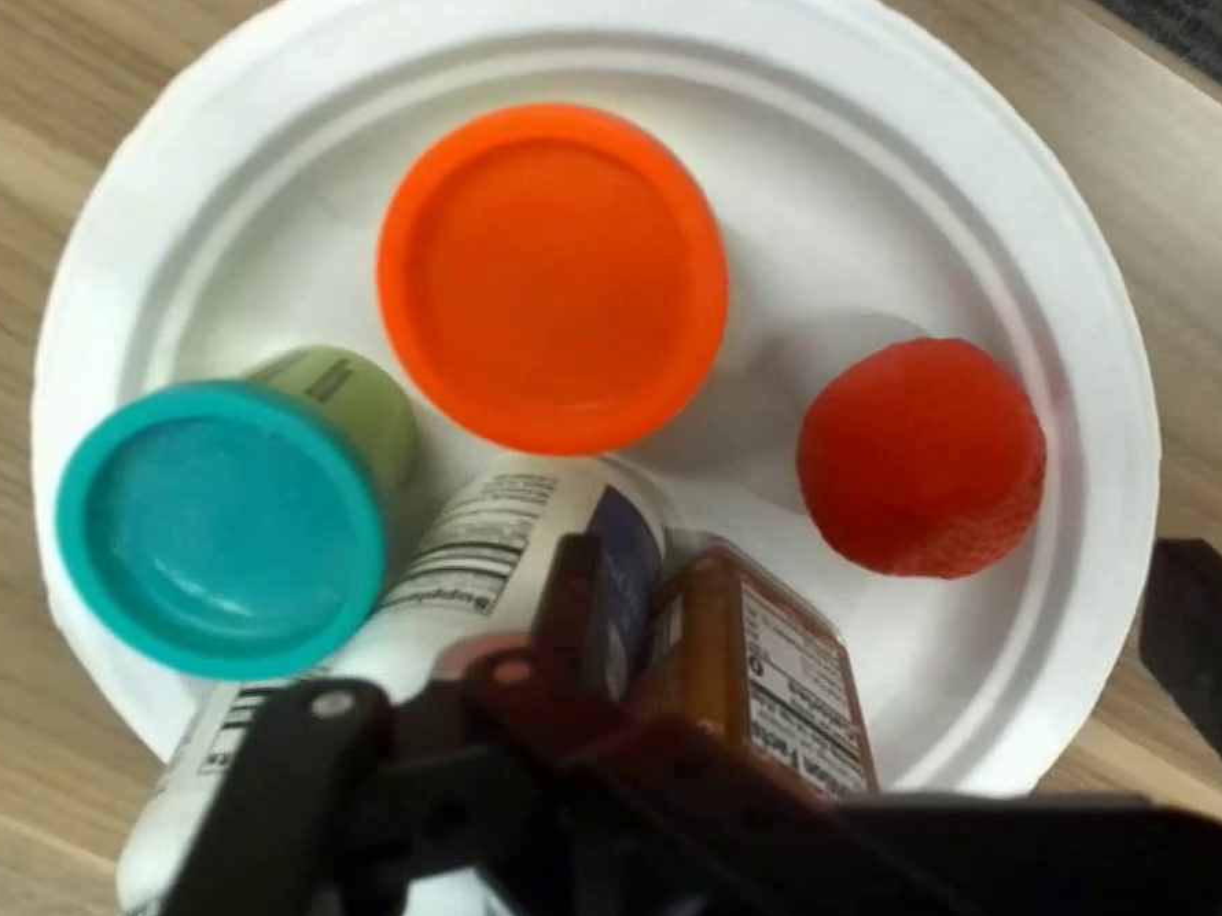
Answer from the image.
Q: Seen from the camera, which direction should I sweep my arm to get from the teal lid at (223,528) over to the red ball: right or left?
A: right
Q: Name the side of the orange lid at (554,278) where the red ball is, left or right.
A: right
Q: Would nudging the camera leftward bring the teal lid at (223,528) closer to the middle of the view?
A: yes
